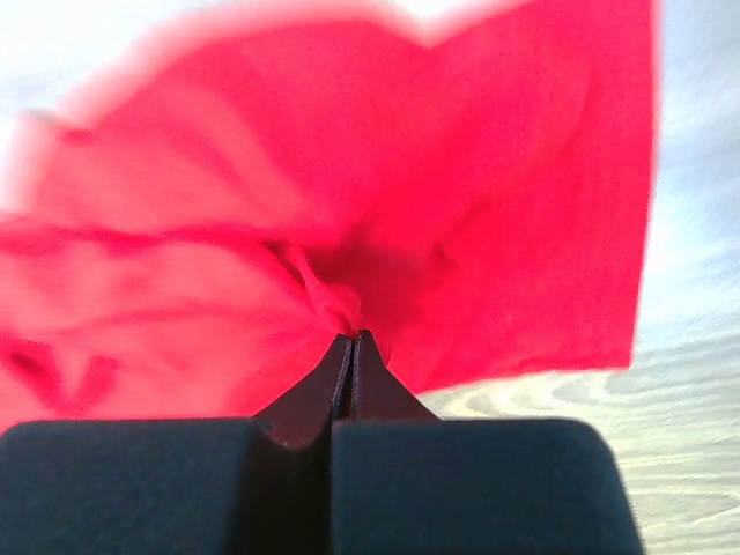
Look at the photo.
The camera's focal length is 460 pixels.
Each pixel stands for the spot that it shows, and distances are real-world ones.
Give me the direct distance from the spot at [531, 242] to the spot at [509, 174]. Round it. Answer: Around 3 centimeters
Give me the direct distance from the spot at [419, 95] to the spot at [375, 271]. Round it. Answer: Around 7 centimeters
Give me the direct distance from the spot at [197, 204] to the spot at [716, 72]. Round it. Answer: Around 20 centimeters
How far into the scene is the spot at [716, 72], counting from the camera? Round it. Answer: Around 16 centimeters
how far away is the spot at [197, 204] from the camera in this shot
Round it. Answer: Around 18 centimeters
